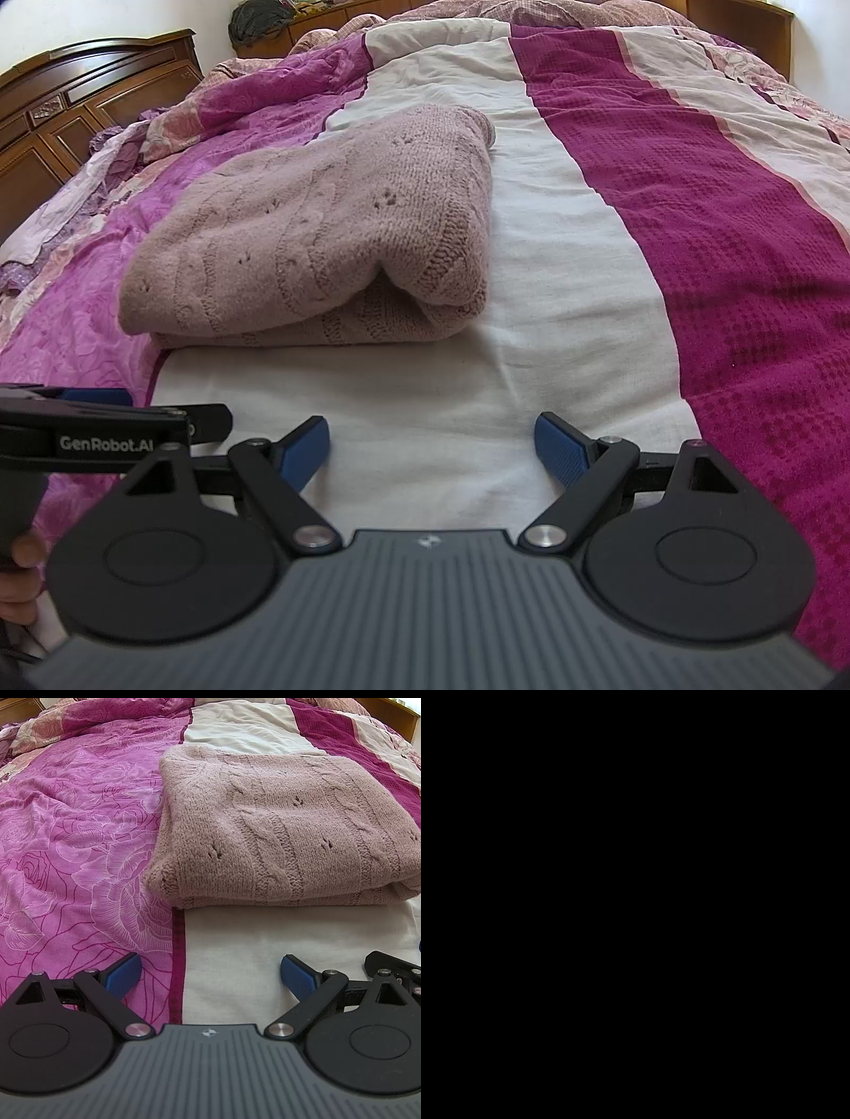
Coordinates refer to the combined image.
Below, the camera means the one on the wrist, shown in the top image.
> Report the depth value at the crumpled floral quilt @ (176, 127). Answer in inches.
About 26.9 inches.
> distance from camera to the bed @ (585, 371) in inches?
About 5.9 inches.
> How far is the point at (671, 429) from where the picture was taken in inches?
About 4.9 inches.
> What's the straight distance from the point at (739, 202) over to the crumpled floral quilt @ (176, 127) in inches?
About 39.5 inches.
